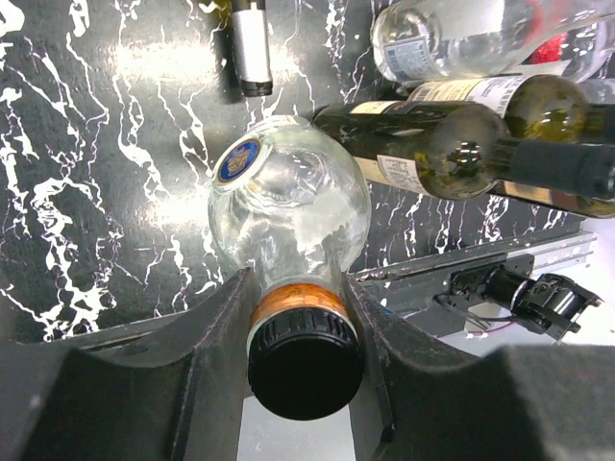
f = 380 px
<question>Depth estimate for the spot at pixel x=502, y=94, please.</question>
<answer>approximately 30.3 centimetres</answer>
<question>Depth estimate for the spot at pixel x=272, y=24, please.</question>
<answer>approximately 37.3 centimetres</answer>
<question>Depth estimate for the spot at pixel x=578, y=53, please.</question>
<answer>approximately 34.9 centimetres</answer>
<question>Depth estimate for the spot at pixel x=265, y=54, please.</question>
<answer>approximately 33.3 centimetres</answer>
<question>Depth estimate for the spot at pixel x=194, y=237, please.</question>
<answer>approximately 40.1 centimetres</answer>
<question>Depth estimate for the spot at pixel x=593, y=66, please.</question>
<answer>approximately 36.0 centimetres</answer>
